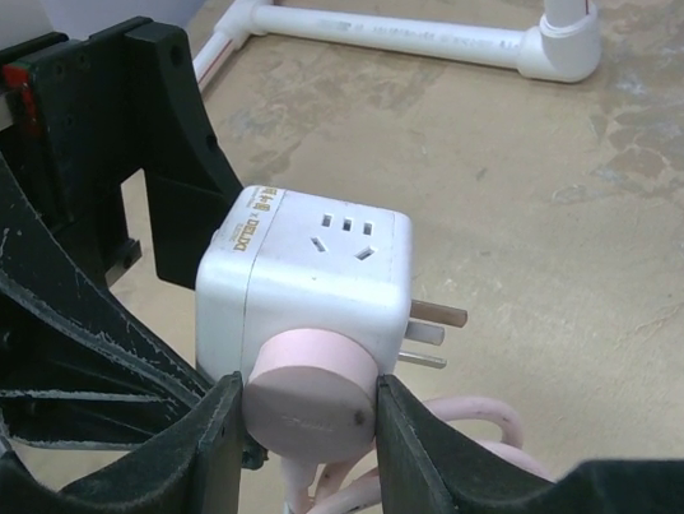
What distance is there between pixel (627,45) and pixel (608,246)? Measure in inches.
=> 6.2 inches
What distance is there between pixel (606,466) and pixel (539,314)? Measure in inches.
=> 11.7 inches
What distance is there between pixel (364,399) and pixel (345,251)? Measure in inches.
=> 1.6 inches
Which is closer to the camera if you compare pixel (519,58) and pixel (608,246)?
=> pixel (608,246)
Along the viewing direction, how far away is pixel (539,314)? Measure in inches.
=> 12.5 inches
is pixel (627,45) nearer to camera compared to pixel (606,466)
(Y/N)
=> N
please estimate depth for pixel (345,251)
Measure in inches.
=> 6.0 inches
